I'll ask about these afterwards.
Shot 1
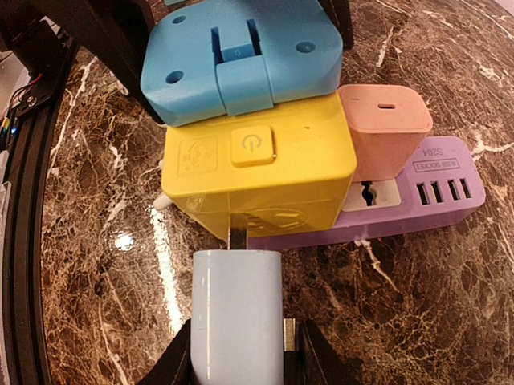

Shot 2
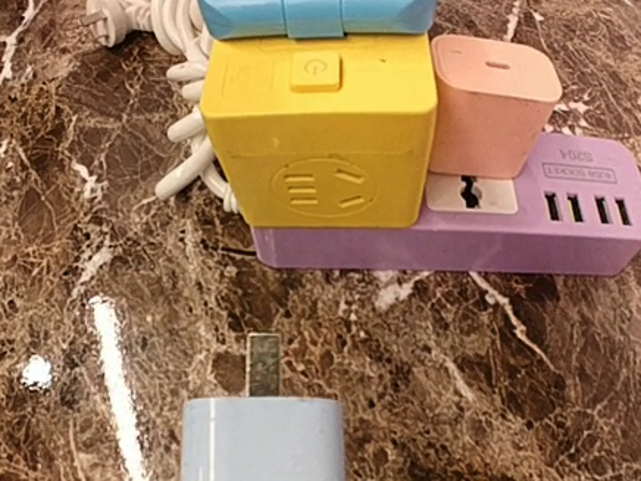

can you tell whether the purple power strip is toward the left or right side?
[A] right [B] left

[A] right

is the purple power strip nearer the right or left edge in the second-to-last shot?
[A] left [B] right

[B] right

